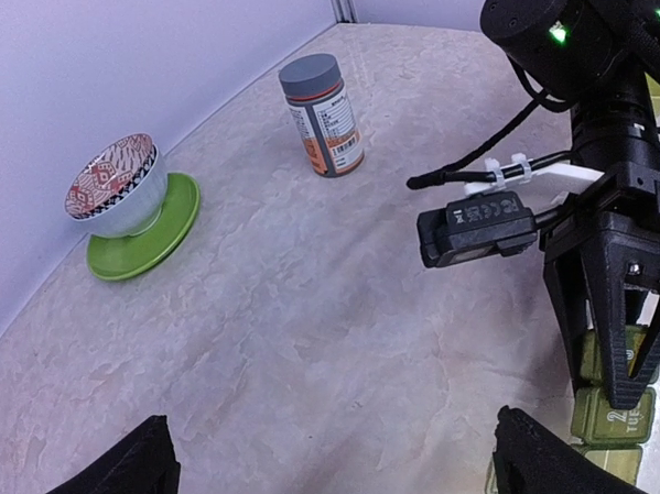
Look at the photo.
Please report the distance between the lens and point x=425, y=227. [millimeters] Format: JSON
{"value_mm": 174}
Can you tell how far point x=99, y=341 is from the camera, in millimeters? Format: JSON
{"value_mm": 317}
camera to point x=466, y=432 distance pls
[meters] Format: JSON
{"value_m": 0.201}
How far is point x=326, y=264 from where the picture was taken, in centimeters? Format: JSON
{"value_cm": 30.7}
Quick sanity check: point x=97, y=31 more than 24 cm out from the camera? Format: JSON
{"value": true}
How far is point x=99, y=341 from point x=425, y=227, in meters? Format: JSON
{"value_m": 0.314}
